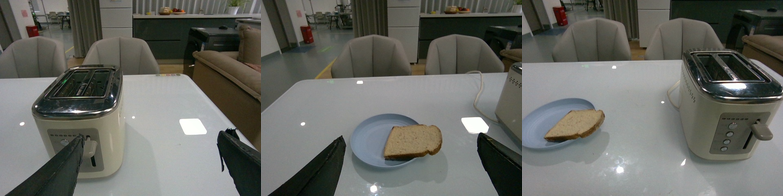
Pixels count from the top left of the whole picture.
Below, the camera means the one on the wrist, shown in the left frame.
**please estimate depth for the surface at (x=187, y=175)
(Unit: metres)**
Close to 0.368 metres.

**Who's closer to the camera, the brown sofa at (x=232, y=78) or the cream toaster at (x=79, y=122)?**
Looks like the cream toaster.

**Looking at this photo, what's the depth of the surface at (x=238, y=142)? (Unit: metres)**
0.085 metres from the camera.

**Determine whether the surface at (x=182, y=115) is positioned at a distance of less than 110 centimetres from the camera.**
yep

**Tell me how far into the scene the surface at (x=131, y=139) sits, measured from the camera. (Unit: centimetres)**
The camera is 46.8 centimetres from the surface at (x=131, y=139).

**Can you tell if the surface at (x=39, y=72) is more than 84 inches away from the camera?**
nope

